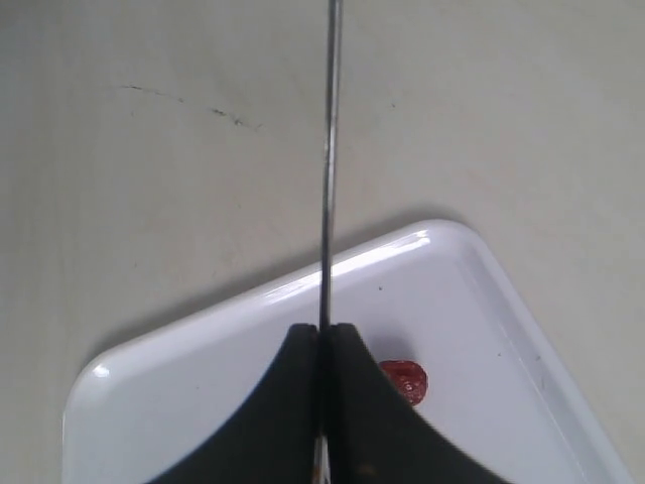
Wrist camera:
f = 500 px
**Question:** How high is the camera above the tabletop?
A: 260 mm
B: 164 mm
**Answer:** A

